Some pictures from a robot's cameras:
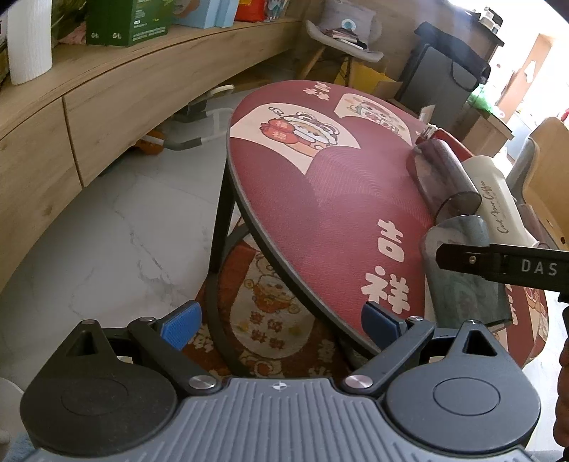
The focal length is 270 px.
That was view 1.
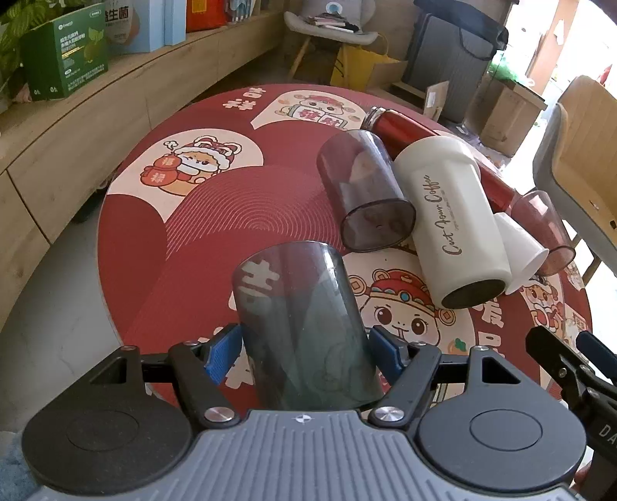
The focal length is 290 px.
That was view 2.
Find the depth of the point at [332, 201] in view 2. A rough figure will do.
Approximately 225 mm
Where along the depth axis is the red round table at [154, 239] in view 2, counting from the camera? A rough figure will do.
Approximately 209 mm
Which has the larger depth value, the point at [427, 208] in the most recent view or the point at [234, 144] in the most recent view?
The point at [234, 144] in the most recent view
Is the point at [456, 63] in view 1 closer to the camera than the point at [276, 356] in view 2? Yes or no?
No
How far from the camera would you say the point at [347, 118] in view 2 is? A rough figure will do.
Approximately 382 mm
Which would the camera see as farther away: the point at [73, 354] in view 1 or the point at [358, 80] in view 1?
The point at [358, 80] in view 1
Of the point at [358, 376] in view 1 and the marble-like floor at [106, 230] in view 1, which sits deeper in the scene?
The marble-like floor at [106, 230] in view 1
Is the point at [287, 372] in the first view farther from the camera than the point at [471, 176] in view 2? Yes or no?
Yes
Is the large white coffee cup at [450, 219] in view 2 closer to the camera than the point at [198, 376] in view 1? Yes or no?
No
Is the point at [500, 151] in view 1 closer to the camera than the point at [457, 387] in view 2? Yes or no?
No
